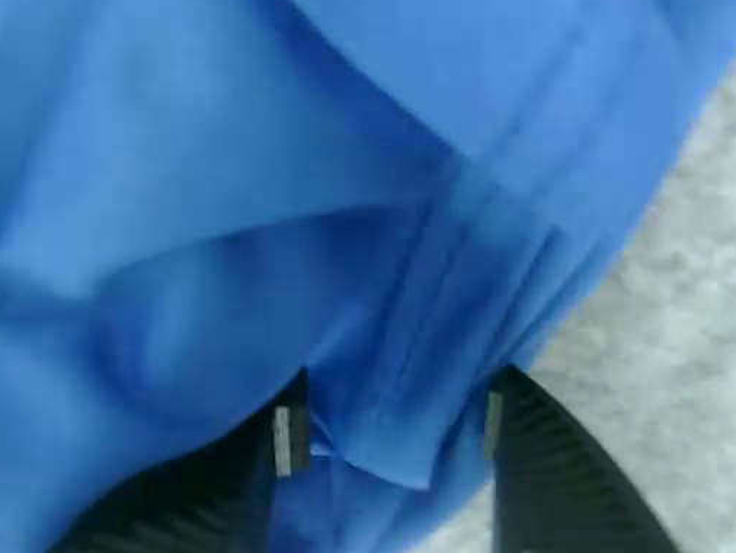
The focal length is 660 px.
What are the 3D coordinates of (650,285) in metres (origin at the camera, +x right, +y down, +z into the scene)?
(0.054, 0.002, 0.128)

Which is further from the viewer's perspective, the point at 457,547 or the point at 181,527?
the point at 457,547

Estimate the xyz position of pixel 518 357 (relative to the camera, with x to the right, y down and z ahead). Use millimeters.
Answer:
(28, 15, 124)

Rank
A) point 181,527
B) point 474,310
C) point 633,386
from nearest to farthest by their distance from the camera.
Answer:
point 181,527 → point 474,310 → point 633,386

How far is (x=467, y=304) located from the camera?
0.388 feet

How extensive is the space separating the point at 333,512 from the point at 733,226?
3.72 inches

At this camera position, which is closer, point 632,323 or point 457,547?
point 632,323

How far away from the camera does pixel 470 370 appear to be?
12.2cm

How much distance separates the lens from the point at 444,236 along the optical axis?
0.12m

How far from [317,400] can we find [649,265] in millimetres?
68

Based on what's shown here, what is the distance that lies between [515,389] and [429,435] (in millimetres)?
19

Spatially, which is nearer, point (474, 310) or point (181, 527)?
point (181, 527)

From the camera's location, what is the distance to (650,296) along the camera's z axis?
0.13m

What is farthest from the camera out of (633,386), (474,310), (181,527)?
(633,386)

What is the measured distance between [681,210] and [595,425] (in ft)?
0.16

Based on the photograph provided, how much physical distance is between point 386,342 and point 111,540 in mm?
56

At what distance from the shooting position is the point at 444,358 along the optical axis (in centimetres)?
12.1

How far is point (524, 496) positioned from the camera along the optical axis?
3.73 inches

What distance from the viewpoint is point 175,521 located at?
0.09m

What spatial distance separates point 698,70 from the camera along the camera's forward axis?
10.4cm

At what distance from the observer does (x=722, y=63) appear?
0.10 metres

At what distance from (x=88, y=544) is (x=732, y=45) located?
11.7 cm

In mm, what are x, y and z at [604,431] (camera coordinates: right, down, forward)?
(51, 34, 145)
